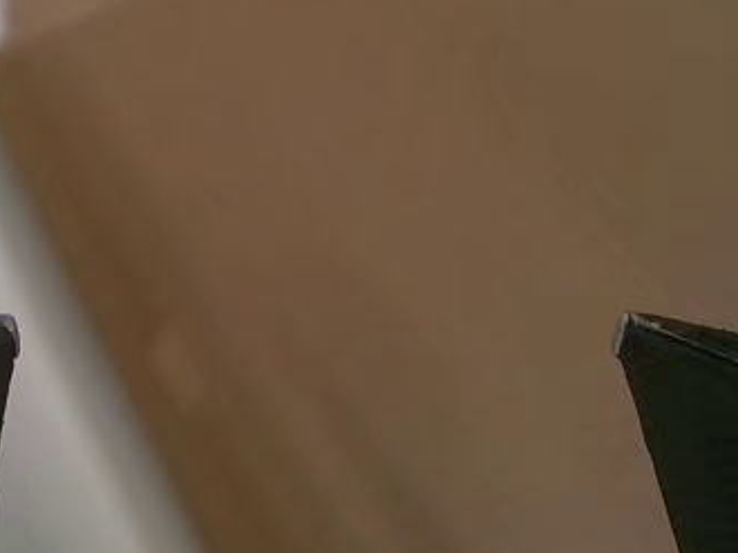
Input: What's the distance to the point at (403, 540) from the camera position? Give it in meters.
Output: 0.174
Input: Give the 3D distance separating the point at (385, 462) and the point at (265, 379). Give it in meters.
Output: 0.031
Input: What is the distance between the camera and the point at (349, 486)? Give it in meters.
Output: 0.181
Input: How far does the point at (385, 462) lie from the point of view of this shot? Give it in meters.
Output: 0.183
Input: Say whether the point at (265, 379) sits closer to the lens than the point at (680, 419) does. True or false?
Output: False.
Input: The point at (43, 41) vs the point at (388, 453): is the first one nearer the camera? True or false?
Output: False.
